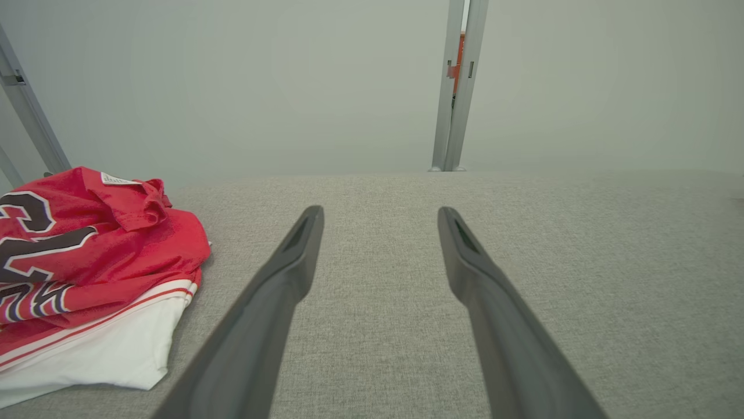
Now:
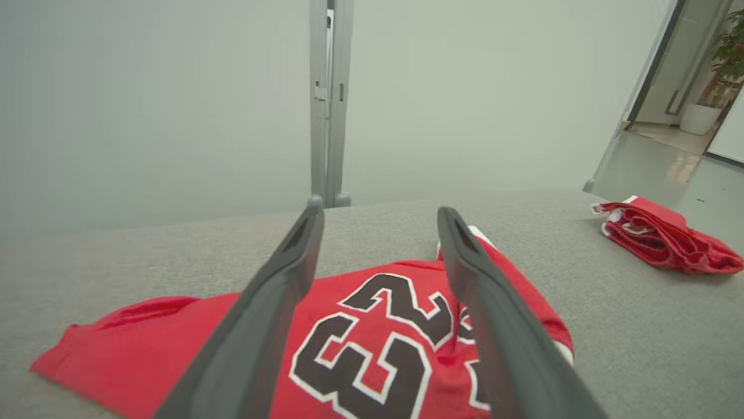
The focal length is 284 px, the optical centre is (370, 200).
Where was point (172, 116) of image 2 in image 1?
[330, 93]
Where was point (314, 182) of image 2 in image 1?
[435, 154]
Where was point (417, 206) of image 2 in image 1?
[549, 172]
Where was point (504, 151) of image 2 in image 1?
[642, 131]
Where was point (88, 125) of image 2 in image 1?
[271, 101]
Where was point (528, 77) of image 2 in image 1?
[679, 48]
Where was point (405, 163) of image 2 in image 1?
[526, 139]
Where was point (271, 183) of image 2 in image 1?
[398, 153]
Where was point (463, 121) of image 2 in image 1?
[596, 97]
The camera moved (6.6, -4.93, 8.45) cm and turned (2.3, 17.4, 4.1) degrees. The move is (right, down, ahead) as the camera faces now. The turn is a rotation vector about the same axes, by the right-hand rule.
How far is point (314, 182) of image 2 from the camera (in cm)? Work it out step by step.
Match in image 1: (435, 154)
Lens distortion: small
Without the rotation = (435, 154) rotated by (-2.3, -17.4, -4.1) degrees = (345, 165)
Parallax in x = 345 - 314 = 31 px
Pixels from centre = 345 - 370 = -25 px
Depth = (focal length * move right - pixels from centre * move ahead) / parallax = (284 * 6.6 - (-25) * 8.45) / 31 = (1874.4 - (-211.25)) / 31 = 2085.65 / 31 = 67.3 cm
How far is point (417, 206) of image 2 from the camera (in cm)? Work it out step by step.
Match in image 1: (549, 172)
Lens distortion: small
Without the rotation = (549, 172) rotated by (-2.3, -17.4, -4.1) degrees = (443, 178)
Parallax in y = 178 - 206 = -28 px
Pixels from centre = 178 - 200 = -22 px
Depth = (focal length * move down - pixels from centre * move ahead) / parallax = (284 * (-4.93) - (-22) * 8.45) / (-28) = (-1400.12 - (-185.9)) / (-28) = -1214.22 / (-28) = 43.4 cm
